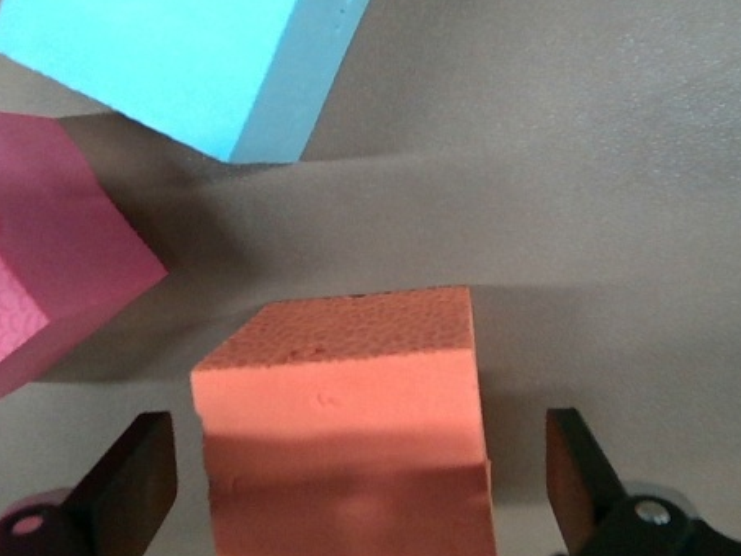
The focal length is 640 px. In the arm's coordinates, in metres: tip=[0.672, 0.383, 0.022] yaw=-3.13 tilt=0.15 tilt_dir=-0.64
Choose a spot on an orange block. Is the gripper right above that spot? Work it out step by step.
Orange block: pixel (342, 434)
Going straight down, the gripper lands at: (361, 419)
Gap right in the image ≈ 0.003 m
Gap up in the image ≈ 0.012 m, ignoring height (the point only appears below the landing spot because of the viewpoint)
Image right, in the arm's axes = (cos(yaw), sin(yaw)) = (cos(-3.13), sin(-3.13)) = (-1.000, -0.012)
Image up, in the arm's axes = (-sin(yaw), cos(yaw)) = (0.012, -1.000)
Move = gap right * image right + gap up * image up = 0.003 * (-1.000, -0.012) + 0.012 * (0.012, -1.000) = (-0.003, -0.012) m
Goal = tip + move = (0.672, 0.383) + (-0.003, -0.012) = (0.669, 0.371) m
Distance to move = sqrt((-0.003)^2 + (-0.012)^2) = 0.012 m
Lined up (within 0.02 m)? 0.012 < 0.02, so yes
